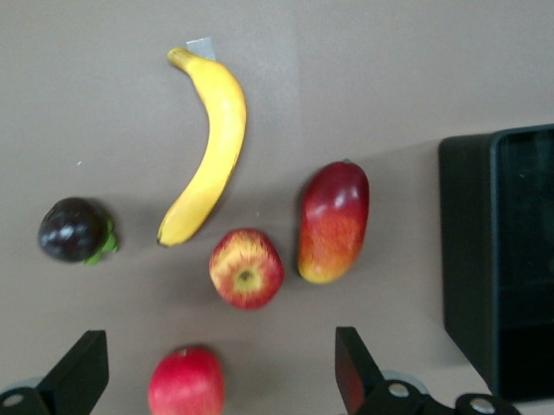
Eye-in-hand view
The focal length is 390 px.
To center on the banana, the arm must translate left.
For alignment with the shallow rectangular black plastic box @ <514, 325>, the direction of travel is right.
Measured along the approach axis, the fingertips are short of the shallow rectangular black plastic box by 25.7 centimeters.
Lining my fingers up with the apple @ <246, 266> takes a sideways move of 0.9 centimeters to the right.
The gripper's remaining advance to be level with the apple @ <246, 266> is 18.0 centimeters.
